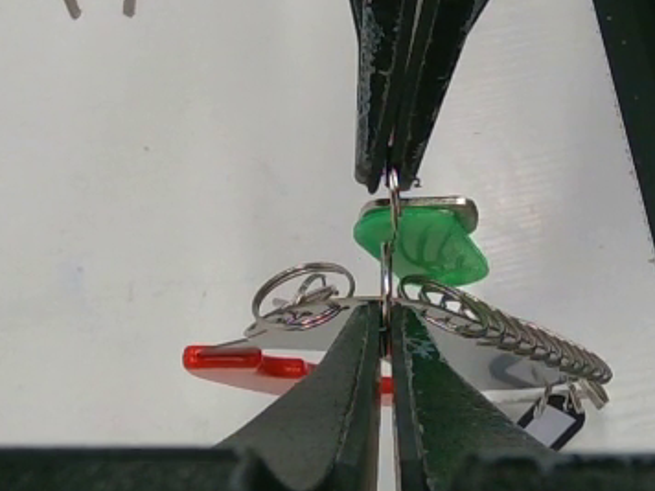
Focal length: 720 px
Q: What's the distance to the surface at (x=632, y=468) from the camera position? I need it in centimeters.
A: about 3.3 centimeters
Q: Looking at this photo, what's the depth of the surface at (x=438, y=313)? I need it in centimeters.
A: about 15.3 centimeters
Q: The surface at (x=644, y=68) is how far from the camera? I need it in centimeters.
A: about 35.6 centimeters
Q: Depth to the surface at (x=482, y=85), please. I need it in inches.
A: about 14.7 inches
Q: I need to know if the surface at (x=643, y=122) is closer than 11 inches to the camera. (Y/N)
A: N
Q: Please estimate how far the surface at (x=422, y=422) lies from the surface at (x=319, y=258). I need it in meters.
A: about 0.284 meters
